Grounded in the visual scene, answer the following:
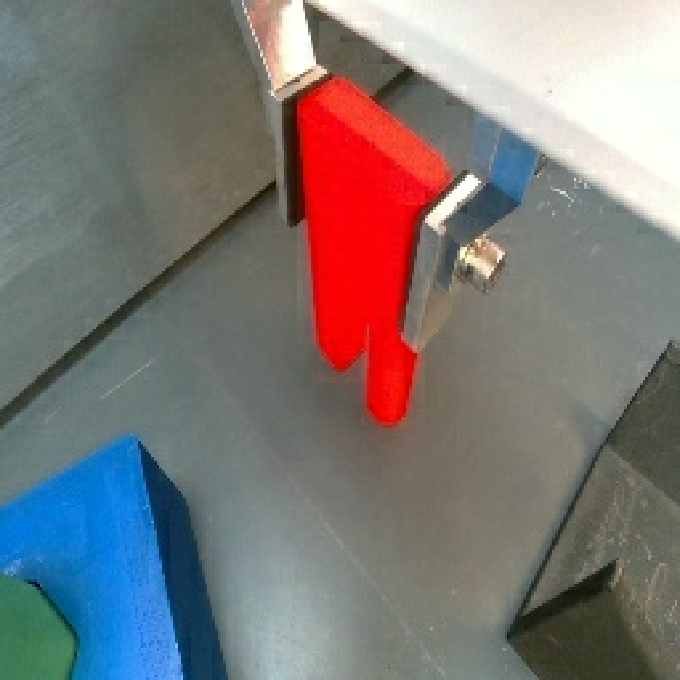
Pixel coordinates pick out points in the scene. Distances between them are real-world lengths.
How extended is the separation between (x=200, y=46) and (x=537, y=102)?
0.22 m

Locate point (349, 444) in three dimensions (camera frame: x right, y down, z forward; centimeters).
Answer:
(0.8, 3.5, 19.0)

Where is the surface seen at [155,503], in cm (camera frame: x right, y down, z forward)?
(-5.8, 4.0, 13.6)

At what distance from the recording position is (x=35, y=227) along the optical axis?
0.650ft

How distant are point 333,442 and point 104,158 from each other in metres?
0.16

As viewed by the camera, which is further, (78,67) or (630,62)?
(78,67)

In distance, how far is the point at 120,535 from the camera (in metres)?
0.13

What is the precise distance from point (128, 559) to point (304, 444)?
3.28 inches

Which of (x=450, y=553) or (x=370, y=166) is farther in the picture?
(x=450, y=553)

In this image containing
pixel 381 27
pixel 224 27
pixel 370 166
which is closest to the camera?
pixel 381 27

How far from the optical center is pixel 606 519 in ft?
0.54

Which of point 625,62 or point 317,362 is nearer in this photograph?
point 625,62

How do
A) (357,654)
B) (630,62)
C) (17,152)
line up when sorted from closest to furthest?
(630,62)
(357,654)
(17,152)

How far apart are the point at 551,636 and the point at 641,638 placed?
33 mm

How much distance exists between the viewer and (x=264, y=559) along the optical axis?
17.0 centimetres

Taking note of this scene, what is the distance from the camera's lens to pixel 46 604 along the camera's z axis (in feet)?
0.38

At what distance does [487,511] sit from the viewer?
174 millimetres

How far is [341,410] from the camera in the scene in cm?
19.7

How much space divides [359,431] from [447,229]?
104 millimetres

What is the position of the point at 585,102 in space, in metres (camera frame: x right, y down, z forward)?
(0.039, -0.028, 0.063)

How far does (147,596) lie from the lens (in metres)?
0.12

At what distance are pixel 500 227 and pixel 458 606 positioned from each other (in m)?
0.16

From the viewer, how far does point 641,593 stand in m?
0.15
